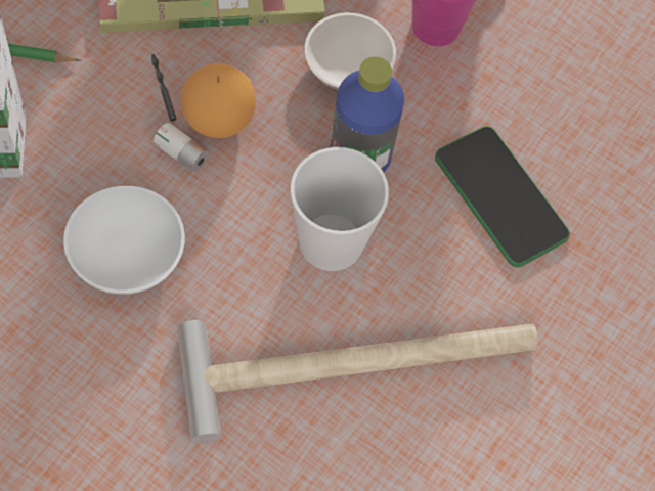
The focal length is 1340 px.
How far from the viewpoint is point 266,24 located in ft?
4.677

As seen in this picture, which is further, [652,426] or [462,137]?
[462,137]

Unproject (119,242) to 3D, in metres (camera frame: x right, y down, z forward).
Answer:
(-0.200, -0.002, 1.297)

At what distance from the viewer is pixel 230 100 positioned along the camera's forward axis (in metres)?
1.306

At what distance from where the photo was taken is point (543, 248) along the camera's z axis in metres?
1.322

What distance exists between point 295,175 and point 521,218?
0.251 meters

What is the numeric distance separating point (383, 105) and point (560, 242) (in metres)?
0.234

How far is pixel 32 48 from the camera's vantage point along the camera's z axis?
1377mm

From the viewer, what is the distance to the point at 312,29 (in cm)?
139.2

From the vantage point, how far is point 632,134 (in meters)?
1.398

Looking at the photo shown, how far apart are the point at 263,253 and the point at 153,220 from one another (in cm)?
11.1

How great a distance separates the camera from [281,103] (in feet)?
4.539

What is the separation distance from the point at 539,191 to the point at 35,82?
52.4cm

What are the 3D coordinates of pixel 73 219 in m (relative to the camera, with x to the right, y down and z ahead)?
(-0.240, -0.025, 1.274)

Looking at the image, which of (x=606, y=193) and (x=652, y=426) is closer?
(x=652, y=426)

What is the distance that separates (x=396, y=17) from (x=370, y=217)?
0.903 feet

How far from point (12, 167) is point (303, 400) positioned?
0.362 m

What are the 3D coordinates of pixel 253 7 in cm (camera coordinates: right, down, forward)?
(-7.8, -25.0, 141.5)

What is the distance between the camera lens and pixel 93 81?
1.379 metres

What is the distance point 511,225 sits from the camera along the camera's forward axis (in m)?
1.331
